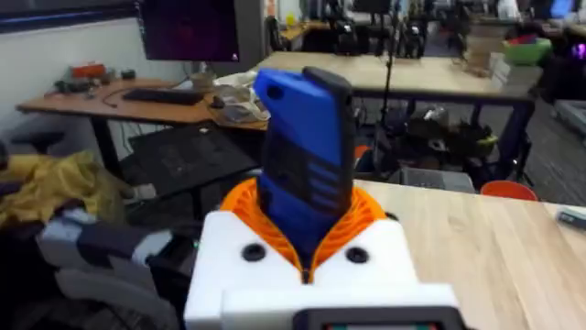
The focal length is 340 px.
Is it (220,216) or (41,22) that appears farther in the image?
(41,22)

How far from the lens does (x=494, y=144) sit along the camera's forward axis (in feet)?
6.387

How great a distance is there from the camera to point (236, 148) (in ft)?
3.290

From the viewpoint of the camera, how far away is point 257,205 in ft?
0.561

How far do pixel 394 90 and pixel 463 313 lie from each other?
55.83 inches

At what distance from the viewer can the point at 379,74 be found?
2.116 metres

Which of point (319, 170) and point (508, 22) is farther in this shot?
point (508, 22)

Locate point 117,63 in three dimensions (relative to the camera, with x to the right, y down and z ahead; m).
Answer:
(-1.214, -0.652, 2.264)

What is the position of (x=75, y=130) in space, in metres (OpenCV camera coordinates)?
(-1.325, -0.176, 2.001)

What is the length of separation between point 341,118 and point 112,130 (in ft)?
8.082

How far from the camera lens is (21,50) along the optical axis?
65.52 inches

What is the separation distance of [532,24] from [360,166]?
13.669 ft

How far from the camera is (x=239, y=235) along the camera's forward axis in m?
0.152

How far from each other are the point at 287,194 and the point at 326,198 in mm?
20

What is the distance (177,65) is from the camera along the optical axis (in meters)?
2.904

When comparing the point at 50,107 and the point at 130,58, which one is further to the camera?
the point at 130,58

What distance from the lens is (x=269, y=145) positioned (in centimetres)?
16.5

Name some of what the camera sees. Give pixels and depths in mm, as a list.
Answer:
- blue screwdriver (307, 157): 163 mm
